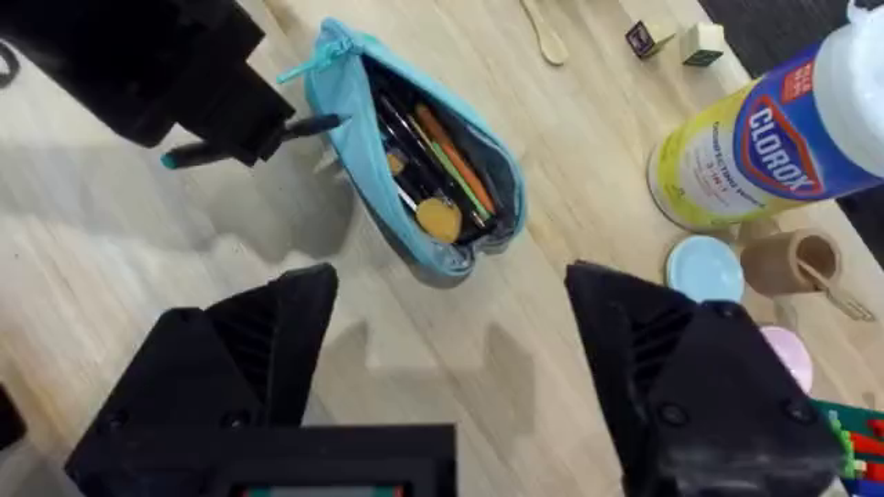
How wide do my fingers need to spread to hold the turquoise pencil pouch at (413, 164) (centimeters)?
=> 10.4cm.
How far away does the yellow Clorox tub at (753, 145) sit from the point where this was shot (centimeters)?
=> 37.0cm.
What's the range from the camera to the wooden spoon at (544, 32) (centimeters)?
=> 50.4cm.
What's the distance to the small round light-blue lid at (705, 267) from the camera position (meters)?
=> 0.483m.
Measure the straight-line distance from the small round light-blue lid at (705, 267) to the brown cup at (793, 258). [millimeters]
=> 71mm.
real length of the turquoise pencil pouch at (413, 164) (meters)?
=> 0.215m.
